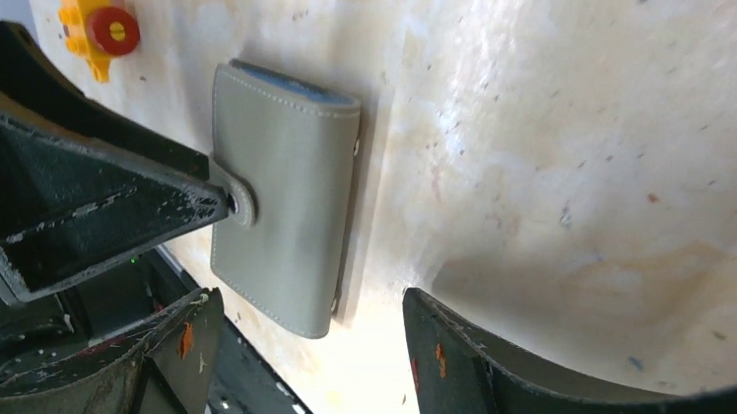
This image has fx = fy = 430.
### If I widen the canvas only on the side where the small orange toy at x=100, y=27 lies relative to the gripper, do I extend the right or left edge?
Left

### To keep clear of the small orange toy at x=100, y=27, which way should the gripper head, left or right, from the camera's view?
Right

